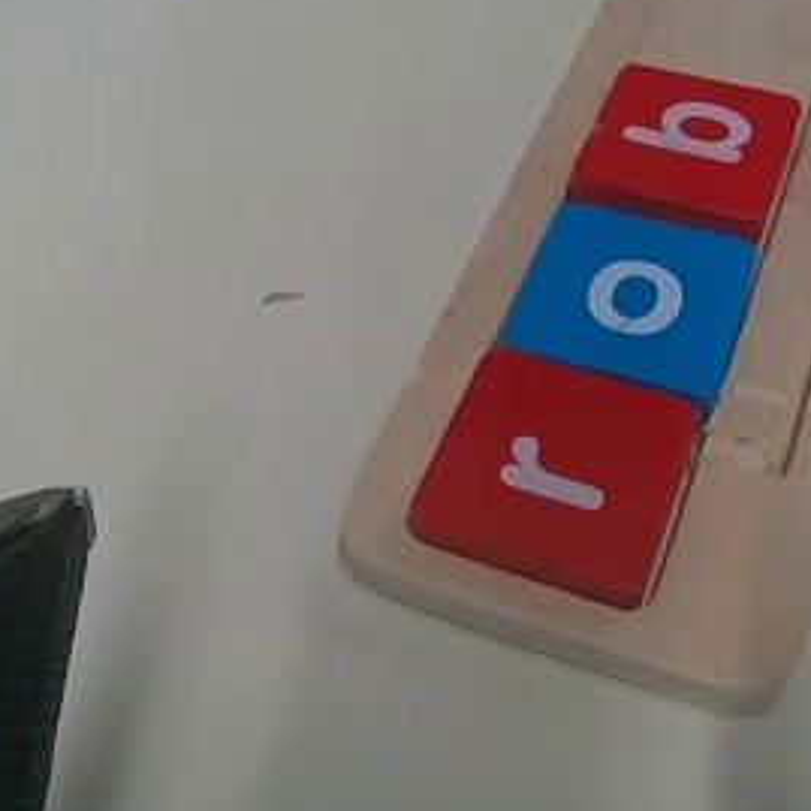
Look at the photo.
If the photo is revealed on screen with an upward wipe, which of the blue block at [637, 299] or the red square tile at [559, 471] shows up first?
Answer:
The red square tile
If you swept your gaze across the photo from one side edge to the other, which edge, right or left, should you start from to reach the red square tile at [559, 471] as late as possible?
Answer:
Left
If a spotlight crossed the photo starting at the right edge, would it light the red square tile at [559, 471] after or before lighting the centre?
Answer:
Before
